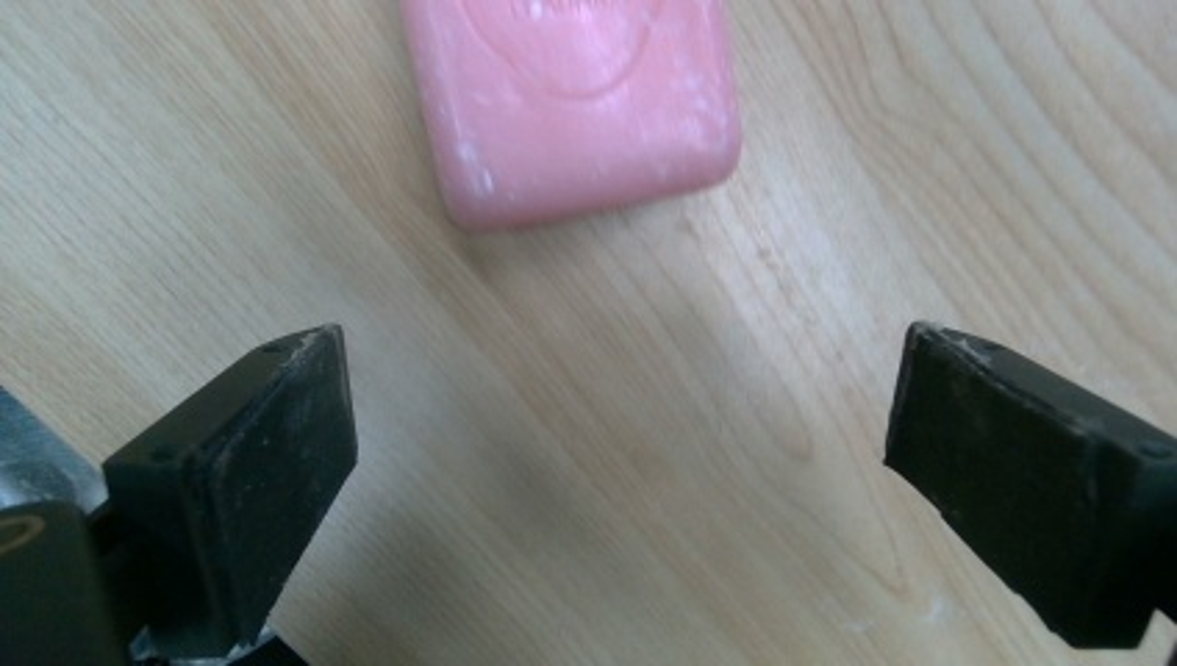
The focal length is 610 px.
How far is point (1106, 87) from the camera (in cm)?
13.3
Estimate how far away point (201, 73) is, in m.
0.115
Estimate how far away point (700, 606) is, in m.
0.149
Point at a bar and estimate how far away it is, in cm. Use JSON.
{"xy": [573, 98], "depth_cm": 9.5}
